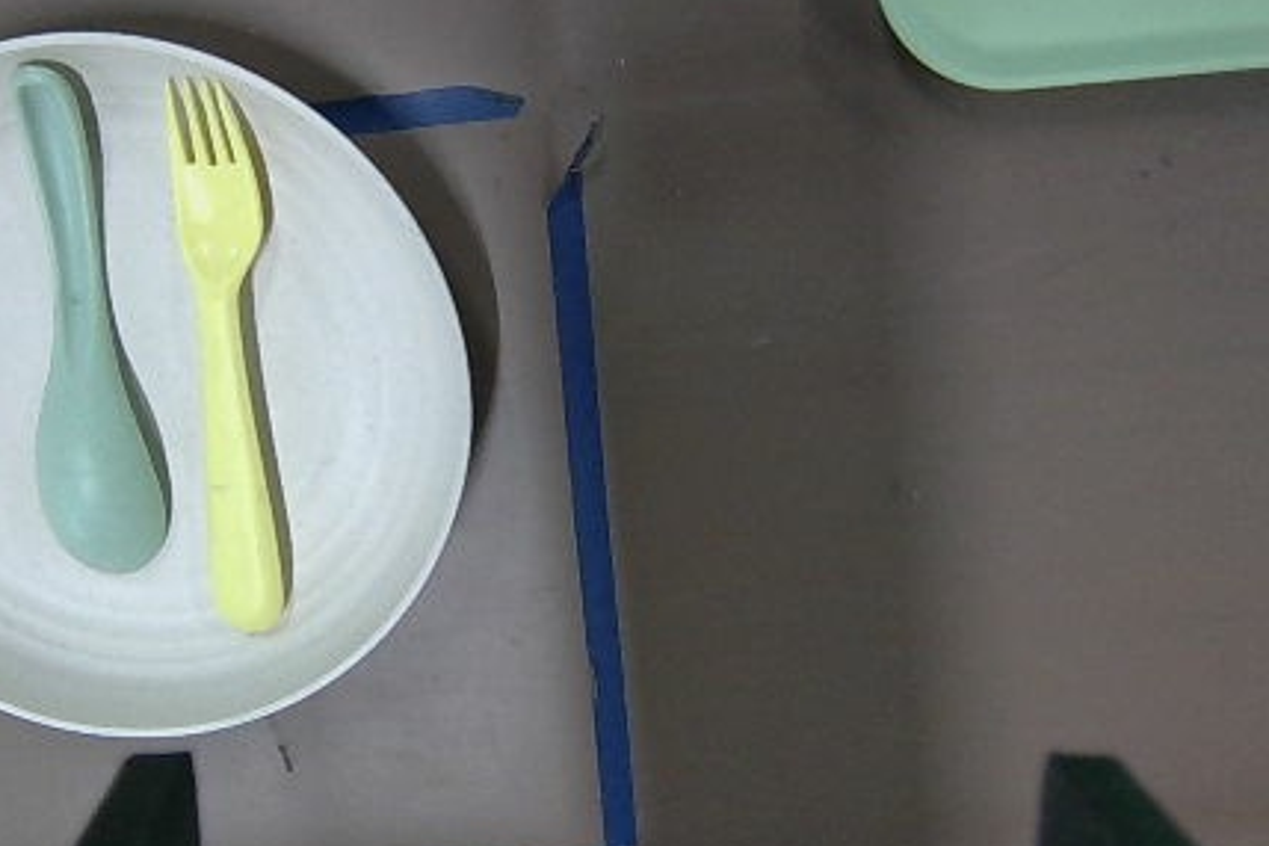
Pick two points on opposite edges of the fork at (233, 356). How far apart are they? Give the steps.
Actual size ~ 16.0 cm
Endpoints: (206, 80), (260, 631)
Size in the image = sqrt((260 - 206)**2 + (631 - 80)**2) = 554 px
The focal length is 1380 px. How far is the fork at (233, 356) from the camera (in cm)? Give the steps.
Distance = focal length * actual size / size in the image = 1380 * 16.0 / 554 = 39.9 cm
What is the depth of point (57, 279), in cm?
39.0
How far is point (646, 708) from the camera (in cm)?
42.1
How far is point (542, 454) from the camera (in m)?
0.403
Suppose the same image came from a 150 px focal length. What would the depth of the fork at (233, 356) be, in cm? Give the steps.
Distance = focal length * actual size / size in the image = 150 * 16.0 / 554 = 4.3 cm
